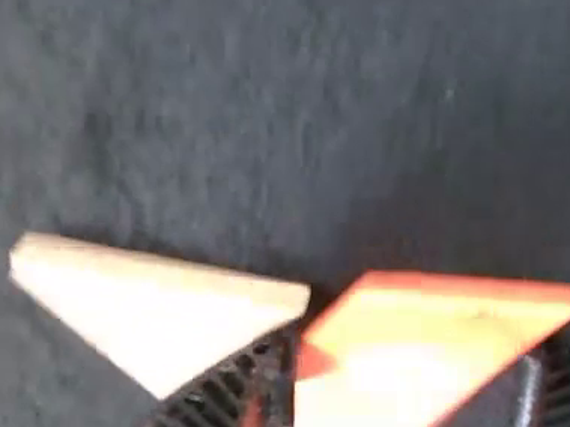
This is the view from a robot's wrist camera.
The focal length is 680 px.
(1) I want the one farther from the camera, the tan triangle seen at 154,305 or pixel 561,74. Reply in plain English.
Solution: The tan triangle seen at 154,305 is further away.
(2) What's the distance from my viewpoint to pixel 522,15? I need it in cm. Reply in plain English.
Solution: 8.8 centimeters, roughly.
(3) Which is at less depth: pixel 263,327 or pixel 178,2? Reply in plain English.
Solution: Pixel 178,2, it seems.
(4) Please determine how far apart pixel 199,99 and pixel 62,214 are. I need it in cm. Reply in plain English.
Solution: My estimate is 3.2 centimeters.
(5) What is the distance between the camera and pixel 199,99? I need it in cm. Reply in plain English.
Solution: I'd say 10.0 centimeters.
